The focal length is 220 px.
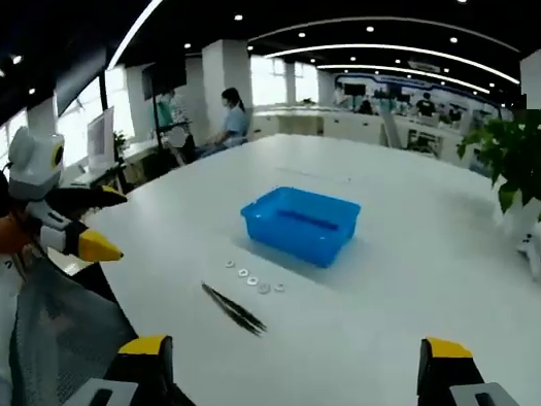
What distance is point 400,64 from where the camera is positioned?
12.438 feet

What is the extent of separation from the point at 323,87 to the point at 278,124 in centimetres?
311.5

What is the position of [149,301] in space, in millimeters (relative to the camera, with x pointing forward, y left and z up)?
(253, 177, -131)

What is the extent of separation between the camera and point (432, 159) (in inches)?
30.70

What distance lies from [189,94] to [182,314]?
4635mm

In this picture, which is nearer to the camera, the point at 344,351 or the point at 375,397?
the point at 375,397

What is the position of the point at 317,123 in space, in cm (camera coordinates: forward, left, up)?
(371.1, -81.9, 147.2)

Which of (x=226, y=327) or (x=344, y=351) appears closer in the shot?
(x=344, y=351)

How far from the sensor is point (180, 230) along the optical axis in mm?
411

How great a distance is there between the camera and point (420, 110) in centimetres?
395.1

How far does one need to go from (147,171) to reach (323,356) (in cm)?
292.9

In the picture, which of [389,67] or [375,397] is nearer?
[375,397]

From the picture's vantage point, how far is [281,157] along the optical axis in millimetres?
800

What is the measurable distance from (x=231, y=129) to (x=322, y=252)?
2.272m

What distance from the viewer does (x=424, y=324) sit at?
0.177 m

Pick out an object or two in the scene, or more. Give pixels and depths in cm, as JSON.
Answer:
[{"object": "tweezers", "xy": [234, 307], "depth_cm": 24.0}]

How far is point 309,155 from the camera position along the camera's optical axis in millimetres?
799

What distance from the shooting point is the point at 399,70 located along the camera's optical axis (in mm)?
3869
